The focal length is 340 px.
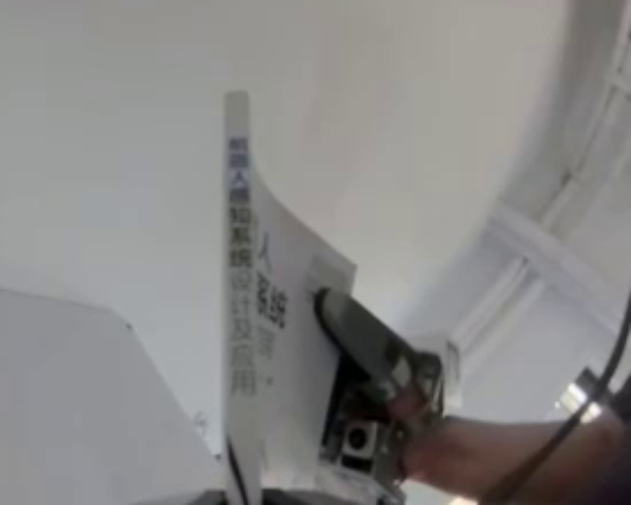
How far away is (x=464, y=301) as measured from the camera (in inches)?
81.47

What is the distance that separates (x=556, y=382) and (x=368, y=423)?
2.249 m

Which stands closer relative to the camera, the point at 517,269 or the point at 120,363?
the point at 120,363

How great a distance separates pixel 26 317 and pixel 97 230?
0.498 feet

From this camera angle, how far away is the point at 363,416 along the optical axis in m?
0.276

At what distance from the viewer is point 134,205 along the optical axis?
0.444 meters

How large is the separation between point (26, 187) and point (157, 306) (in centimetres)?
32.0

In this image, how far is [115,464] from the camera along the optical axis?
0.274 m

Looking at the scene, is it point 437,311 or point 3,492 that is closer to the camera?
point 3,492

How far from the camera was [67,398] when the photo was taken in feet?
0.955

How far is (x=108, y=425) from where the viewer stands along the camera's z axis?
0.310 meters

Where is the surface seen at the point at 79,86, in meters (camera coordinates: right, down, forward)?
(-0.243, -0.196, 0.318)

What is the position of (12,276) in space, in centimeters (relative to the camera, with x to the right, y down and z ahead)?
(-38.0, 1.3, 33.9)

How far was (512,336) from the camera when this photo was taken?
1984 mm

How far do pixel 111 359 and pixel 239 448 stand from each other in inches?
16.60

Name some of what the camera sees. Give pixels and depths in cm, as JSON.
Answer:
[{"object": "white book", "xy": [235, 352], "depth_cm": 10.1}]

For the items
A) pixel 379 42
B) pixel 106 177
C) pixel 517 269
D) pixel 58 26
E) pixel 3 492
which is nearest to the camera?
pixel 3 492

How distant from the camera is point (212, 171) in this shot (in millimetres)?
520
